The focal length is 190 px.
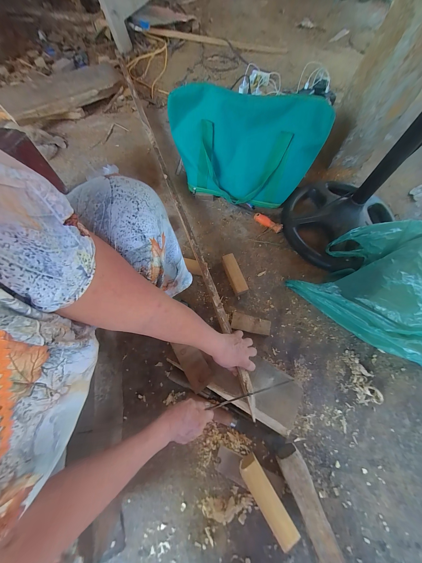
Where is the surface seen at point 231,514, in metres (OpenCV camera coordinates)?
(0.045, 0.522, 0.432)

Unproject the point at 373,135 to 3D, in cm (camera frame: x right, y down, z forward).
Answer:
(61.6, -55.0, 73.0)

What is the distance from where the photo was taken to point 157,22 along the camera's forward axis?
147.8cm

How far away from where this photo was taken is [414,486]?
0.455 m

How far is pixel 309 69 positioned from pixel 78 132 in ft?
4.027

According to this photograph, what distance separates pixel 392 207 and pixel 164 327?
3.312 feet

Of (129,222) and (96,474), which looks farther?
(96,474)

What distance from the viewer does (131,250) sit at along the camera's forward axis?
9.54 inches

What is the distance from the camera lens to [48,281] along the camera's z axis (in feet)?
0.469

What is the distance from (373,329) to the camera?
1.659 feet

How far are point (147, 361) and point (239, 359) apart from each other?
27.6 cm

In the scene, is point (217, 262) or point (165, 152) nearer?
point (217, 262)

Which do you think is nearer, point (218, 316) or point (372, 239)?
point (218, 316)

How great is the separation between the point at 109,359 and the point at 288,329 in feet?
1.660

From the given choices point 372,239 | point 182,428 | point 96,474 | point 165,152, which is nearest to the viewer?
point 96,474

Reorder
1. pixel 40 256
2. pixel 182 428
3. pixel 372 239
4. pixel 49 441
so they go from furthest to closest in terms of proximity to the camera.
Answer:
pixel 372 239, pixel 182 428, pixel 49 441, pixel 40 256

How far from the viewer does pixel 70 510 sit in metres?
0.224

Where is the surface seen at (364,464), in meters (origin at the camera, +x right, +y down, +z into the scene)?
(0.374, 0.443, 0.468)

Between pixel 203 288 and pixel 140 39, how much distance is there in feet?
6.819

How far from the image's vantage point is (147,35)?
145.5 cm

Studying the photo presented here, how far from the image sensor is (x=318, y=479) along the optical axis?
1.499 feet

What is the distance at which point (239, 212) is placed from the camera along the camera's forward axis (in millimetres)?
759
